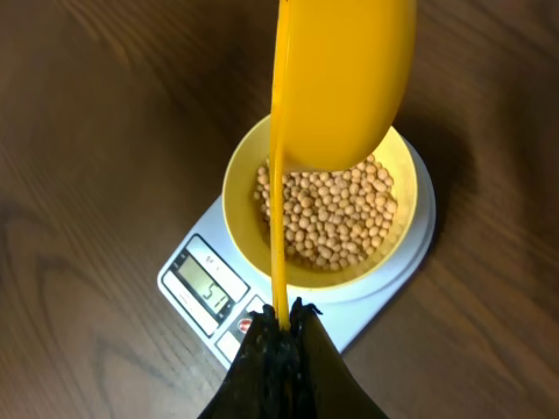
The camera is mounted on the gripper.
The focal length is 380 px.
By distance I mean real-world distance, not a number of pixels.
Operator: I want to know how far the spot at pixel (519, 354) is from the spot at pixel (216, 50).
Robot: ~36.0cm
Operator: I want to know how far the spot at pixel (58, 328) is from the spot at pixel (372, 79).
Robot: ~38.9cm
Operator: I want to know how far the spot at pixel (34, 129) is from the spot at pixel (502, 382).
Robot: ~50.7cm
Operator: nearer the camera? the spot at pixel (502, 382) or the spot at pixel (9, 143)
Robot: the spot at pixel (502, 382)
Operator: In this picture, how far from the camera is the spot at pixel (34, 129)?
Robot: ~42.5cm
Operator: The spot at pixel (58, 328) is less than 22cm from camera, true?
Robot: no
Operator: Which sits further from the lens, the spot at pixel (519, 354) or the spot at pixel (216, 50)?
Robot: the spot at pixel (216, 50)
